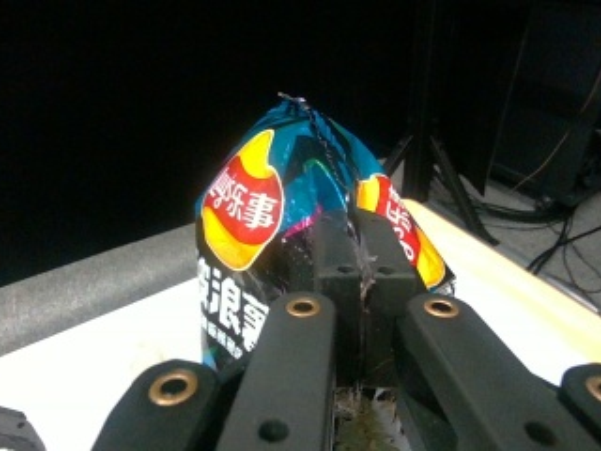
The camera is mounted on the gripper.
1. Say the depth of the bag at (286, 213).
12.5 cm.
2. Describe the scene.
A shiny blue and black snack bag with red and yellow logos and white Chinese characters stands over a white surface, with black gripper fingers in front of it. Behind it is a dark backdrop with a grey strip along its base. On the right, black stand legs and cables are visible on the floor.
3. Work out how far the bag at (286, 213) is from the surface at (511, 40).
140.1 cm.
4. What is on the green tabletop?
The surface under the snack bag is white, not green.
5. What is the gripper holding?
The gripper's black fingers are pinching a shiny blue and black snack bag.
